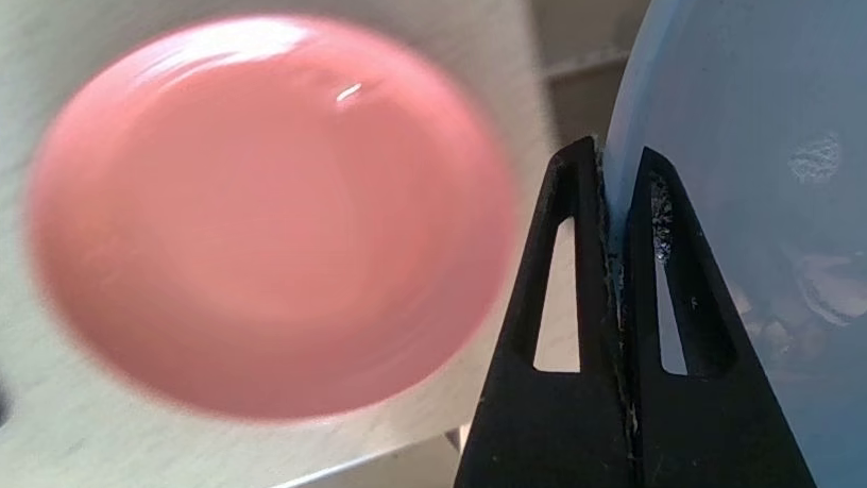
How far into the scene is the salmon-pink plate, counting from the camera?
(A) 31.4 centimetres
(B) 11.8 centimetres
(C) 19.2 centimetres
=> (A) 31.4 centimetres
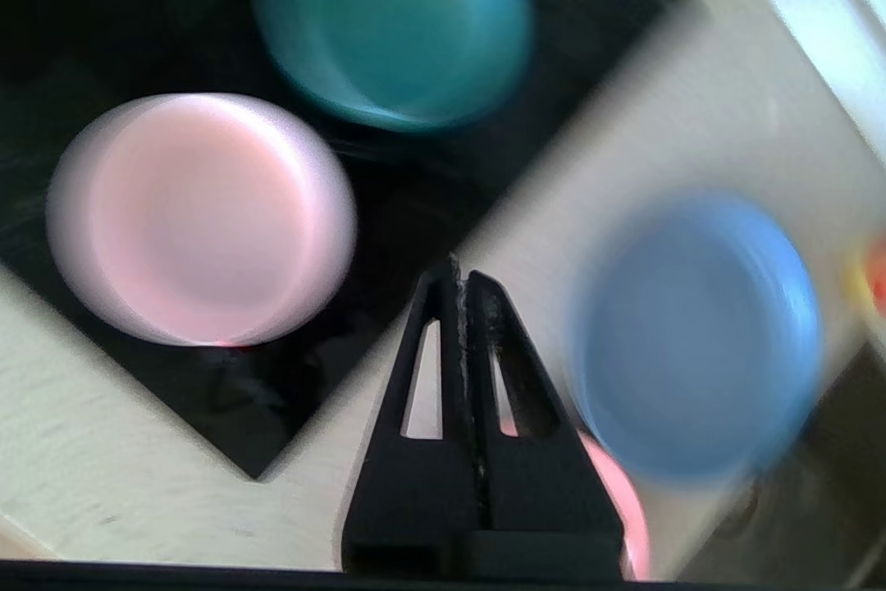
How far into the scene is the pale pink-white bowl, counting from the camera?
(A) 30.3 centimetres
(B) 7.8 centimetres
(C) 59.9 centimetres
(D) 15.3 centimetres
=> (A) 30.3 centimetres
